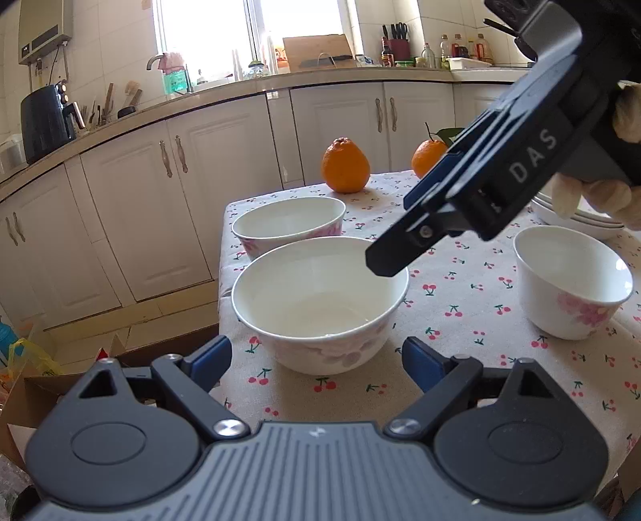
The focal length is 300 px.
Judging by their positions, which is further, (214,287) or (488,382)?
(214,287)

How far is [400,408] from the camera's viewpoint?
6.04 inches

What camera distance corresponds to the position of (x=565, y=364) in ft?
0.48

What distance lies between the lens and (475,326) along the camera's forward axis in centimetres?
19.9

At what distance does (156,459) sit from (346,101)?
1207 mm

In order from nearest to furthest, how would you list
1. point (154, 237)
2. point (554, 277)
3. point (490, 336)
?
point (490, 336)
point (554, 277)
point (154, 237)

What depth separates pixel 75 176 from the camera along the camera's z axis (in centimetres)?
82.8

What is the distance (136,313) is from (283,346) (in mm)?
1311

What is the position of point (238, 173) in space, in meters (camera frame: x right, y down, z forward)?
(-0.294, -0.358, 1.050)

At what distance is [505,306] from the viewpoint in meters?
0.21

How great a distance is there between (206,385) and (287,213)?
24.8 cm

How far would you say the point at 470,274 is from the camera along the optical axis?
25.6cm

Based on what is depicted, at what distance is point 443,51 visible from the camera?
1.16 meters

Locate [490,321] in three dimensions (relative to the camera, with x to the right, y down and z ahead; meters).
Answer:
(0.133, 0.040, 0.199)

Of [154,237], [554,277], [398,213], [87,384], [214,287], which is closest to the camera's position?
[87,384]

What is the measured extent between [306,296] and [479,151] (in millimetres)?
166

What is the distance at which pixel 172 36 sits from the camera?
1.11m

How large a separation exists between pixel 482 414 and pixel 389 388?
0.12 metres

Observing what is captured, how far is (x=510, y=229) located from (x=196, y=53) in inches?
65.79

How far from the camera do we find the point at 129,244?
40.61 inches

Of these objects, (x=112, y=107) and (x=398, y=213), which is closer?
(x=398, y=213)

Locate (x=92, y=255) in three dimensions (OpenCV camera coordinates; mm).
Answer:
(-941, -57, 992)

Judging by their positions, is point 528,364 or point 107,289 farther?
point 107,289
